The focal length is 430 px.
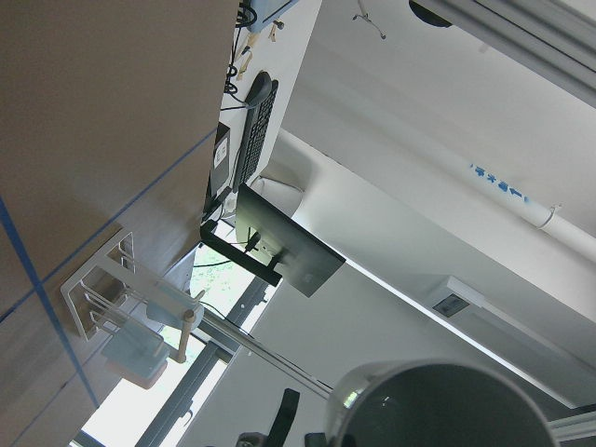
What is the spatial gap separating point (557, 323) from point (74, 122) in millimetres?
2709

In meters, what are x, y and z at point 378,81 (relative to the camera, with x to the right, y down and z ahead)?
(0.505, -0.912, 2.731)

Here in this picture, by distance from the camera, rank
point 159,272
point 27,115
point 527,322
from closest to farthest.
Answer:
1. point 27,115
2. point 159,272
3. point 527,322

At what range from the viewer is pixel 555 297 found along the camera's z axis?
2.324m

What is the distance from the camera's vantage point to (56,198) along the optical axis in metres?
0.480

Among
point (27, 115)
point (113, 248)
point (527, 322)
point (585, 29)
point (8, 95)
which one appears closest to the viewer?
point (8, 95)

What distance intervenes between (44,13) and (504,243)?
2.480m

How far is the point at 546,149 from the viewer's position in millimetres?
2511

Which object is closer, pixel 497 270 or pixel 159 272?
pixel 159 272

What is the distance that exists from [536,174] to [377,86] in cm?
111.8

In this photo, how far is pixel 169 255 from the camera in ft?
3.185

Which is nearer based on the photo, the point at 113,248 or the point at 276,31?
the point at 113,248

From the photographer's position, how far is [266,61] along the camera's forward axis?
3.721 ft

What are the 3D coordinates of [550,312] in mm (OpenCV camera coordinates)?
(1411, 484, 2416)

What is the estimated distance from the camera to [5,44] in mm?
317

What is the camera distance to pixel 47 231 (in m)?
0.501

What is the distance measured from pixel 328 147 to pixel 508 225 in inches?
44.15

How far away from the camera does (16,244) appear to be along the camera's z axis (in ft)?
1.517

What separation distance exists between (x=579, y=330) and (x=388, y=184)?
133.4 centimetres

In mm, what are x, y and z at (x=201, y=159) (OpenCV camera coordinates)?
(-182, -124, 813)

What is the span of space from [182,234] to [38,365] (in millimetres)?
383

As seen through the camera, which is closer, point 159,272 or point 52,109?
point 52,109

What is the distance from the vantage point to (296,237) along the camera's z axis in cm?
107.1
